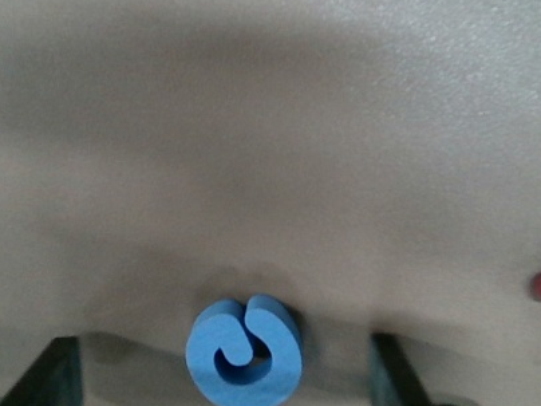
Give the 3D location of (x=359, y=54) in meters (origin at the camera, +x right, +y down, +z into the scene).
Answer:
(0.022, -0.037, 0.127)

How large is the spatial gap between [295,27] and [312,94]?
0.68 inches

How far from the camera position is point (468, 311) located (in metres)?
0.15

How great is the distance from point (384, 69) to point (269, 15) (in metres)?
0.03

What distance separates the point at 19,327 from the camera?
0.511 feet

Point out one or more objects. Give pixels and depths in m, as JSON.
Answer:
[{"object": "blue curled letter", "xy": [244, 354], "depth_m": 0.146}]

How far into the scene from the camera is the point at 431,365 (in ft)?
0.50

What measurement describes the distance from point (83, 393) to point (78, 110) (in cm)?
8.5

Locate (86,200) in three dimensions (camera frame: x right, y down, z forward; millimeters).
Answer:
(-51, -1, 143)

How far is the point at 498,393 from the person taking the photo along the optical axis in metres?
0.15

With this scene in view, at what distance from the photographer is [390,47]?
127mm

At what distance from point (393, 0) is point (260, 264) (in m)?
0.08

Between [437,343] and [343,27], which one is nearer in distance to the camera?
[343,27]

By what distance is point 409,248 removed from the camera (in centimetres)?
14.2

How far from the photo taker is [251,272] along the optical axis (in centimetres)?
14.7

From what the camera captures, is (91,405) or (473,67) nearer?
(473,67)

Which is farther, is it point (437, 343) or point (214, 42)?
point (437, 343)

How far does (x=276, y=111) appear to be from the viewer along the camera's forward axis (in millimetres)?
133
